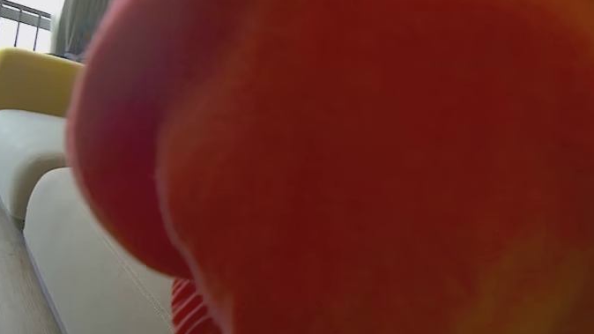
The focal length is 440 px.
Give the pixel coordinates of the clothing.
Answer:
[368, 152]

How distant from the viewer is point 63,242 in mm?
961

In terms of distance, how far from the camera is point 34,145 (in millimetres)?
1402

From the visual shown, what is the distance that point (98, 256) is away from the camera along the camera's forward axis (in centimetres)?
82.9

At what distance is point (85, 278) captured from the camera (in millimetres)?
842

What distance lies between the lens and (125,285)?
29.00 inches

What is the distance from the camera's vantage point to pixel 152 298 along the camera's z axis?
679mm

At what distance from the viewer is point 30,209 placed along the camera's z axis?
1208 millimetres

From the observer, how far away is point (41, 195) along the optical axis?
3.813 feet
